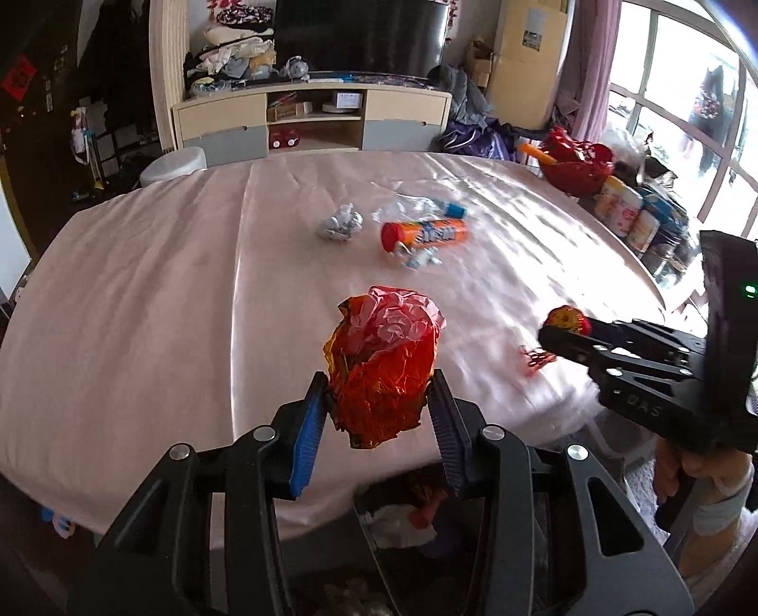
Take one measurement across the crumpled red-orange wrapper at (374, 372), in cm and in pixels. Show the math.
Actual span ≈ 7.1 cm
Endpoints: (356, 449), (395, 288)
Span in the image = sqrt((395 - 356)^2 + (449 - 288)^2) = 166 px
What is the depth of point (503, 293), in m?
0.276
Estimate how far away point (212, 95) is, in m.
0.985
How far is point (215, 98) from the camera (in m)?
0.974
